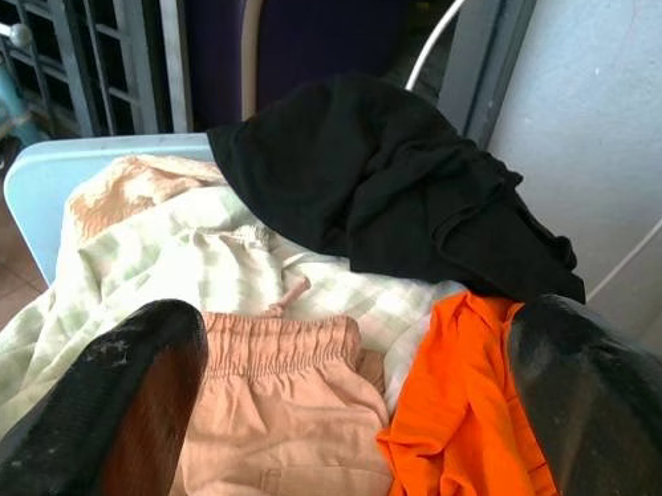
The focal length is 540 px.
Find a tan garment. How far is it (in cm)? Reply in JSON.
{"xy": [135, 183], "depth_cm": 38.3}
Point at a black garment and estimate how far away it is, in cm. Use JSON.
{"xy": [354, 167], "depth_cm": 35.2}
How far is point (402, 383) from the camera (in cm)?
26.3
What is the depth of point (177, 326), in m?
0.089
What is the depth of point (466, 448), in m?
0.240
